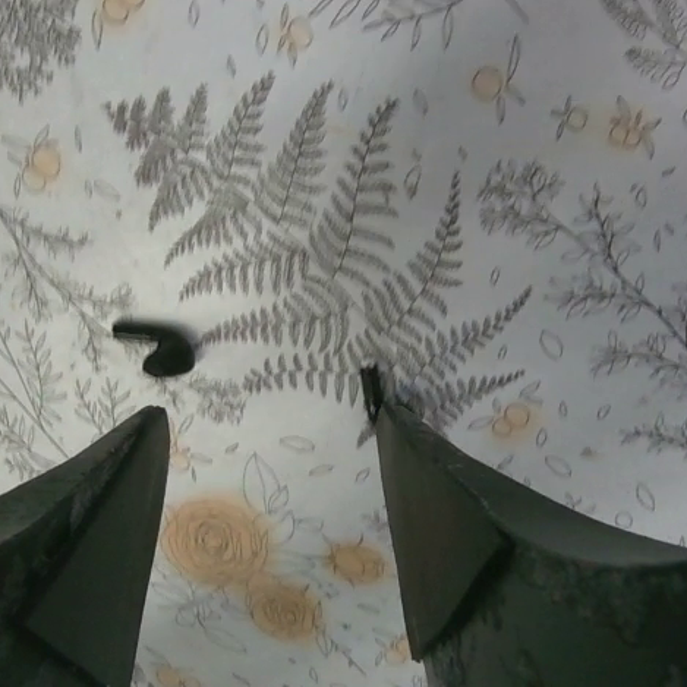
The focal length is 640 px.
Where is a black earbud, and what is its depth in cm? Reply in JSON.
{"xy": [172, 358], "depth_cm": 21.7}
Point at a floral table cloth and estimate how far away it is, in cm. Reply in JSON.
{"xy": [522, 189], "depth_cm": 18.9}
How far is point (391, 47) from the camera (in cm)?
18.1
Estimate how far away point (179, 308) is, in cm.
21.8
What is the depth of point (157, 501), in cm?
13.5
